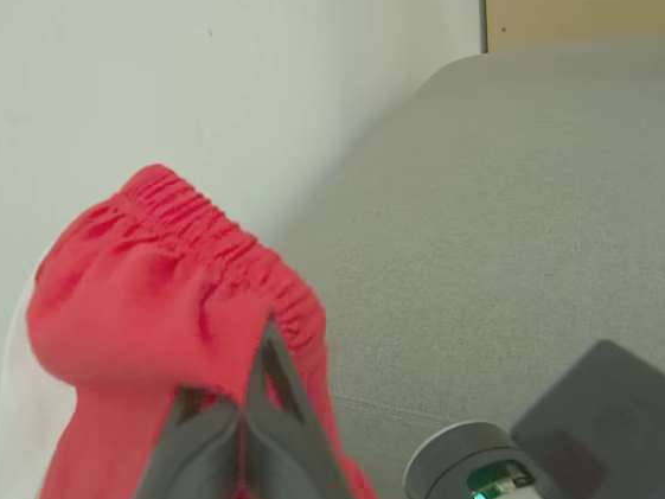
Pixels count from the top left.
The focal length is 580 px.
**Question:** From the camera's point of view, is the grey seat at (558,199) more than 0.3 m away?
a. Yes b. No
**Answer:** a

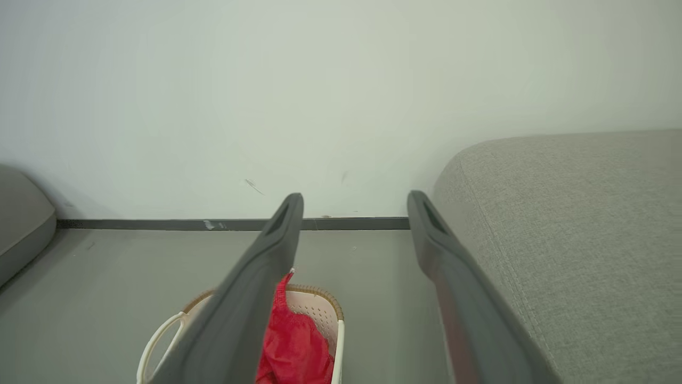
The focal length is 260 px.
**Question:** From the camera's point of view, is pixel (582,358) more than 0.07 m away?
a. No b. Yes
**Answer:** b

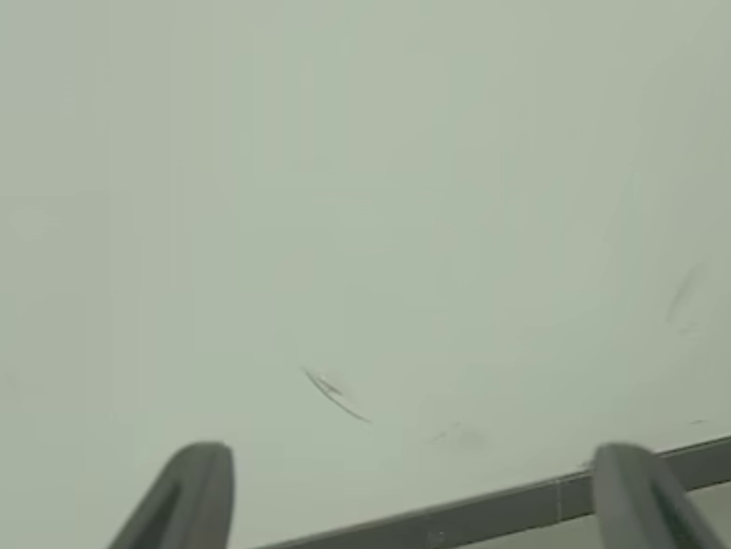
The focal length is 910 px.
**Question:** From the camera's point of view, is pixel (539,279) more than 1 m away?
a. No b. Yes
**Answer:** a

